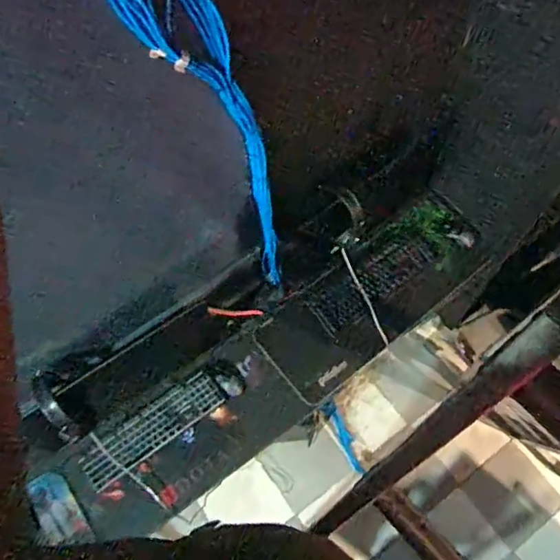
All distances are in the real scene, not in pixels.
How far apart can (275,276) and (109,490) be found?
737 millimetres

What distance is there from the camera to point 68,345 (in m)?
1.247

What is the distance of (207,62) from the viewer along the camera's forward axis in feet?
2.861

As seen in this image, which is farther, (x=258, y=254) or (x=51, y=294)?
(x=258, y=254)

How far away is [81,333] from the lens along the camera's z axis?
1259 millimetres

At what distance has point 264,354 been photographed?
163.4cm

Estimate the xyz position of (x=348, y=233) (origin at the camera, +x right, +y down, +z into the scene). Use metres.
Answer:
(0.189, -0.128, 1.512)

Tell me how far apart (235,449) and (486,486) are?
54.06 inches

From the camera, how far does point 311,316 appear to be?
168.0cm

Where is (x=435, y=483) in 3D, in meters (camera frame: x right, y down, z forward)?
(0.602, 0.788, 2.112)

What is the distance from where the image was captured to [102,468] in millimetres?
1443

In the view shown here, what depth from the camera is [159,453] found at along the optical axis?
1.507 metres

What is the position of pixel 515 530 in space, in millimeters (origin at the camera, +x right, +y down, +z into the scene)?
(992, 1056, 2303)

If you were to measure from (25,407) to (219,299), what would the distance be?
1.888 ft

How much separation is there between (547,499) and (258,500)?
117.8 centimetres

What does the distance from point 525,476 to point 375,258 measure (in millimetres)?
1311

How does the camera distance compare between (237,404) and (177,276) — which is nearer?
(177,276)

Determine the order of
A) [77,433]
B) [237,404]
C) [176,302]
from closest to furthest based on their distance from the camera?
[77,433]
[176,302]
[237,404]

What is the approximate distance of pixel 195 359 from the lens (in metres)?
1.561

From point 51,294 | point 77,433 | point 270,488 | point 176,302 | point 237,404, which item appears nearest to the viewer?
point 51,294

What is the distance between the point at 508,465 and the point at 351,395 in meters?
0.751

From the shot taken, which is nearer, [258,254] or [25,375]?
[25,375]

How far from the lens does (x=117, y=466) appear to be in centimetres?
145.7
